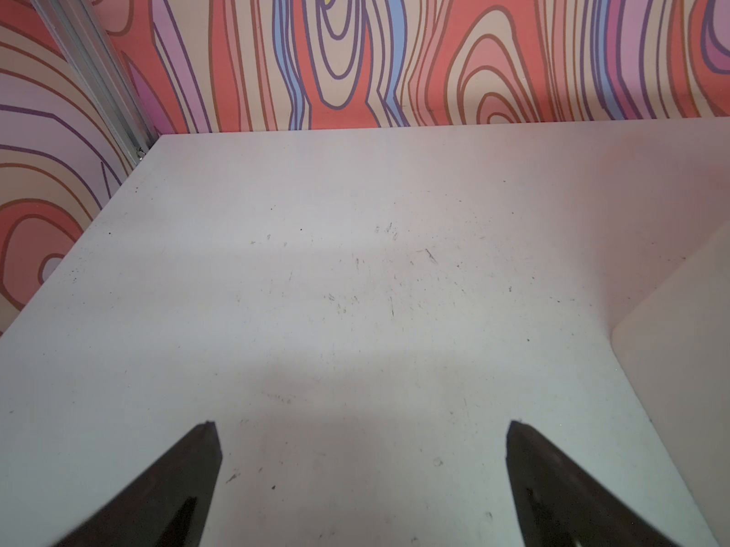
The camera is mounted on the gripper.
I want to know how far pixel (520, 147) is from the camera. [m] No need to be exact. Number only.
0.35
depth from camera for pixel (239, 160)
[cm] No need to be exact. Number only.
34
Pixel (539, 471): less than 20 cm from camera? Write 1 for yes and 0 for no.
1
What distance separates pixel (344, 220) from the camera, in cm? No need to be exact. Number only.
28
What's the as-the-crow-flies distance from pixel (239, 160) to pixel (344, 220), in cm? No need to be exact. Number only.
16
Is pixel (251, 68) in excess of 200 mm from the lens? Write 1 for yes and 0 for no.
1
